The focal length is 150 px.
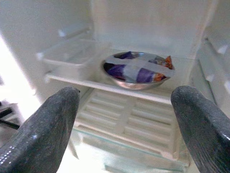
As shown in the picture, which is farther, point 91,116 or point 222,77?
point 91,116

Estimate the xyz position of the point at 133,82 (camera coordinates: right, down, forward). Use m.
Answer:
(0.040, -0.005, 0.301)

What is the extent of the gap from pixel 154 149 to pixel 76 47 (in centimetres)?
34.8

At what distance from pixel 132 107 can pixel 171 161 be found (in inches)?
7.44

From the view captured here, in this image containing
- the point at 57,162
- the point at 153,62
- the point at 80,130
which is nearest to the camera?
the point at 57,162

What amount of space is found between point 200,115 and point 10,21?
0.326 m

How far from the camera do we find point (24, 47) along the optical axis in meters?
0.297

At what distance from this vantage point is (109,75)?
12.25 inches

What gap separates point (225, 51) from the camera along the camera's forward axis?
0.918 feet

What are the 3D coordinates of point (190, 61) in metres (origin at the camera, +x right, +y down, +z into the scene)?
(0.241, -0.073, 0.454)

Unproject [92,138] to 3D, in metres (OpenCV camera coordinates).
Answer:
(-0.069, 0.171, 0.458)

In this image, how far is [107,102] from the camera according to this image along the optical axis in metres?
0.513

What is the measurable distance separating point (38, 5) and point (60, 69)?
139 millimetres

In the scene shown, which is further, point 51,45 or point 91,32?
point 91,32

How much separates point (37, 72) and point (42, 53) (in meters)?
0.047

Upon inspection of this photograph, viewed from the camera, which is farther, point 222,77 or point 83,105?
point 83,105

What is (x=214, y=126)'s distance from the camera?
61mm

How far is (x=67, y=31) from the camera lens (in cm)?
40.2

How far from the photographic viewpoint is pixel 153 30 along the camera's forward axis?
0.452 metres

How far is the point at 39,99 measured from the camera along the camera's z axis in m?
0.359

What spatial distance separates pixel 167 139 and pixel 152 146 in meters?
0.047

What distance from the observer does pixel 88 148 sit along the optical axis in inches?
19.99

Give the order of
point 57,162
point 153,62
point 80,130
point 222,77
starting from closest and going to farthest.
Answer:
point 57,162 → point 222,77 → point 153,62 → point 80,130
